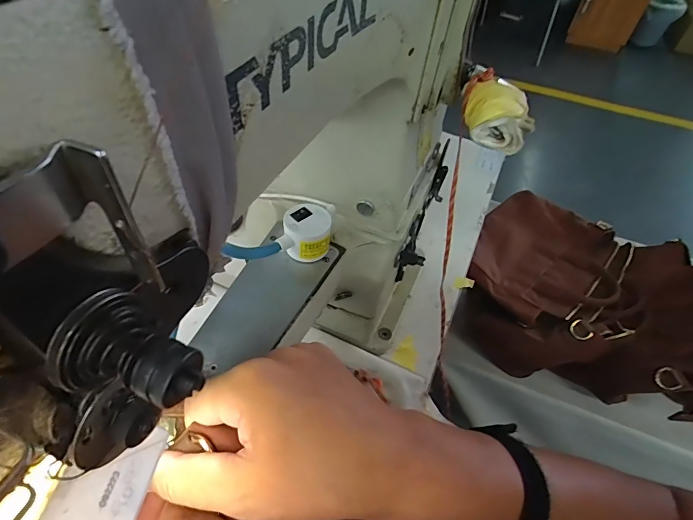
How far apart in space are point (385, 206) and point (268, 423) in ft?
0.65

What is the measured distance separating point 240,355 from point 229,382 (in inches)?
3.07

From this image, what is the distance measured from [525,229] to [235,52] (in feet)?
2.57

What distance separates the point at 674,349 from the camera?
55.9 centimetres

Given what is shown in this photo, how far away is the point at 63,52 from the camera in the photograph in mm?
67

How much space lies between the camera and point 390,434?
0.634 feet

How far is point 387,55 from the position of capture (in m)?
0.21

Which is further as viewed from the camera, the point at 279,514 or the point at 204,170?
the point at 279,514

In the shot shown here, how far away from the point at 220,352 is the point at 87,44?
0.22m

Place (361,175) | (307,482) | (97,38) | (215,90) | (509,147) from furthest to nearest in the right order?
(361,175), (509,147), (307,482), (215,90), (97,38)

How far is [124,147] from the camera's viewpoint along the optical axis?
0.08m

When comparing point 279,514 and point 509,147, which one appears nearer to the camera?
point 279,514

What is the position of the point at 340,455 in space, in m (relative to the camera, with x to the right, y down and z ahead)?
(-0.003, 0.087, 0.179)

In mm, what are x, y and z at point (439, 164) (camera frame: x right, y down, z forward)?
(93, -96, 403)

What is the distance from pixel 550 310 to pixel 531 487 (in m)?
0.48

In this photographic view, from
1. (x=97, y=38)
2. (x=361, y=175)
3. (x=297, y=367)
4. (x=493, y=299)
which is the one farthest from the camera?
(x=493, y=299)

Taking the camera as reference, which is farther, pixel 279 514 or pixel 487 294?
pixel 487 294

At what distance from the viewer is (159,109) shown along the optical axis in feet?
0.28

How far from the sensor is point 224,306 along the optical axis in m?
0.28

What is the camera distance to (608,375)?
1.901ft

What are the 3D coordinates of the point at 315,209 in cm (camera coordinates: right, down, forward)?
(-2.4, -3.9, 31.2)

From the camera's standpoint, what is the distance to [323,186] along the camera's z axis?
34.2 cm

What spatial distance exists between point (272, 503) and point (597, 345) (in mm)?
564
